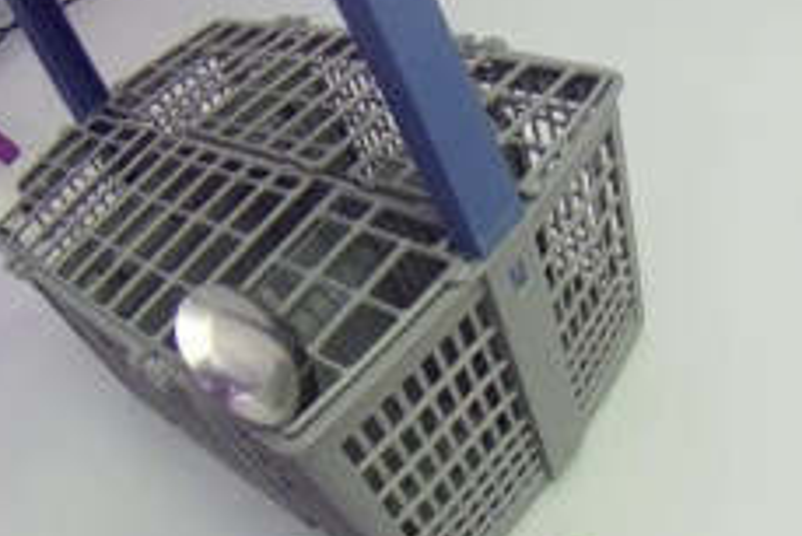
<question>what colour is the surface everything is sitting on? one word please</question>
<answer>white</answer>
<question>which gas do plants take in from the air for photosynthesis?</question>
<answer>carbon dioxide</answer>
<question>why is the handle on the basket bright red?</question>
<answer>it isn't red, the handle is blue.</answer>
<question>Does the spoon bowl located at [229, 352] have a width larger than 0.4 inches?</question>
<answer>Yes</answer>
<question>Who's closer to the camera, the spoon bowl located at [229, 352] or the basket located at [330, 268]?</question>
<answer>The spoon bowl</answer>
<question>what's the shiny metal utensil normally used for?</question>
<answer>it's a spoon, normally used for eating, stirring or serving food.</answer>
